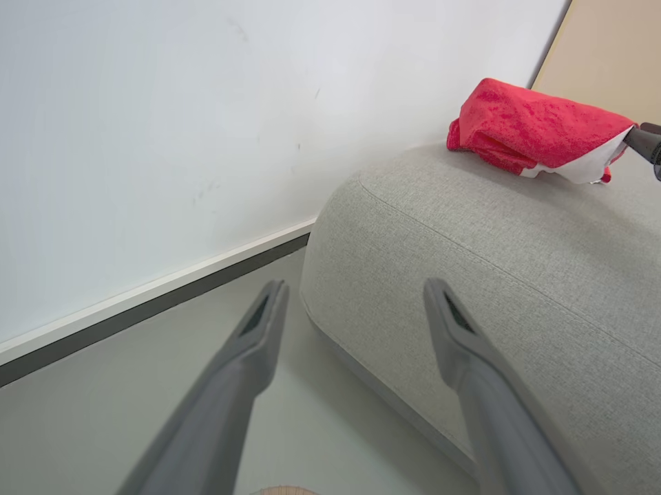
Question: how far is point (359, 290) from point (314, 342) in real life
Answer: 0.238 meters

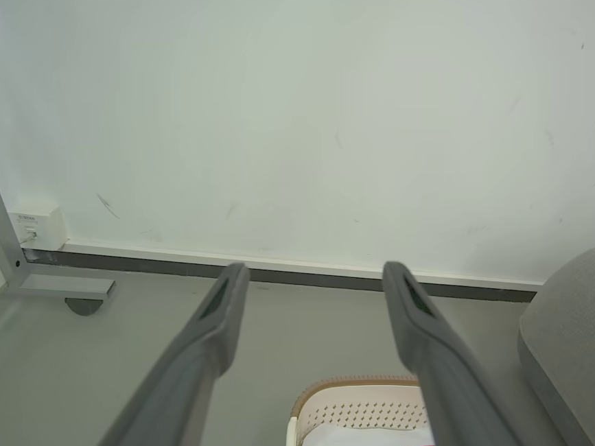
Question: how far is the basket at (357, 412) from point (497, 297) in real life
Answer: 0.607 meters

